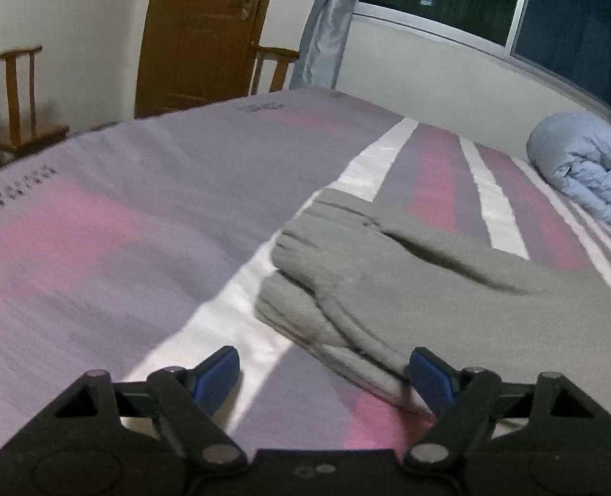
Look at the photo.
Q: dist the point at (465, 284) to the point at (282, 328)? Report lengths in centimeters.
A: 13.2 centimeters
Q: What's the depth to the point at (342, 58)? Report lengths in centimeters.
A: 163.9 centimeters
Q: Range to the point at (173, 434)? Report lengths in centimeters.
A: 6.6 centimeters
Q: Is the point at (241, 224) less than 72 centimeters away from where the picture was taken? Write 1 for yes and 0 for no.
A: 1
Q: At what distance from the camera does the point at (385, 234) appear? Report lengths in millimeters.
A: 244 millimeters
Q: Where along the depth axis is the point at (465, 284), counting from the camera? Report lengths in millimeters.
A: 231 millimeters
